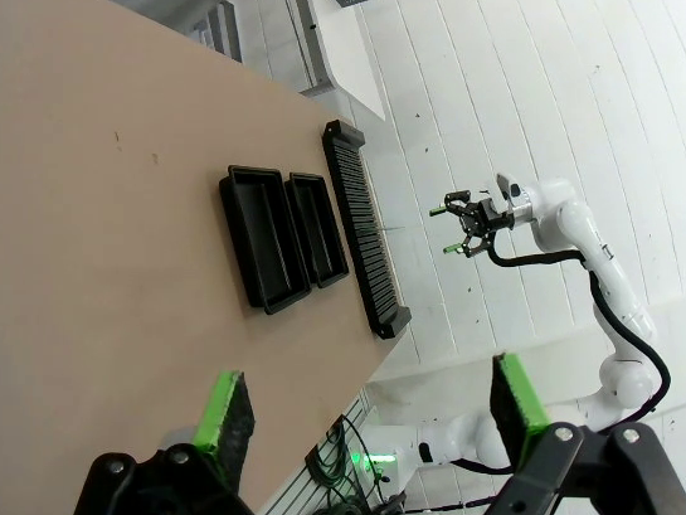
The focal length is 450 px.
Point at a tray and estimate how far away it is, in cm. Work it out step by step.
Pixel: (268, 229)
Opposite edges: (246, 167), (283, 307)
Size in pixels = sqrt((283 - 246)^2 + (307 - 167)^2) = 145 px
Actual size ≈ 19.0 cm
Distance from the camera = focal length * actual size / size in pixels = 450 * 19.0 / 145 = 59.0 cm
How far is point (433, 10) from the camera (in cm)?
214.6
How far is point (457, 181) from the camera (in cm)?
211.8
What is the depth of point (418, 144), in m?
2.167
